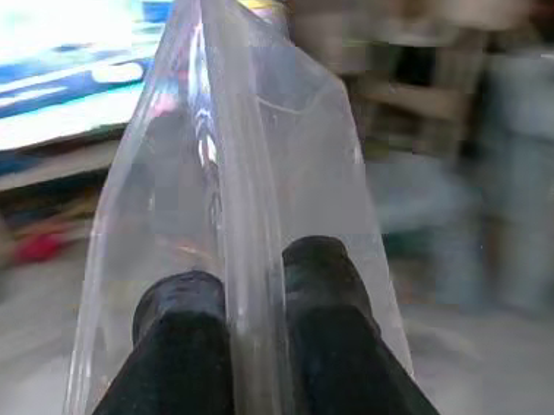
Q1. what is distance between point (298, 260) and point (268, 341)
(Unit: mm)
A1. 17 mm

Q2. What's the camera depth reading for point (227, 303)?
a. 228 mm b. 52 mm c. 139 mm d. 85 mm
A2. d. 85 mm

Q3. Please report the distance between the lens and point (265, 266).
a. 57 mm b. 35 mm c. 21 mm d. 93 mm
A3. d. 93 mm

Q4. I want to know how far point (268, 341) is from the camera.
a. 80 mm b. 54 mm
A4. a. 80 mm

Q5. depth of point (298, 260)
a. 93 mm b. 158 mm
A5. a. 93 mm

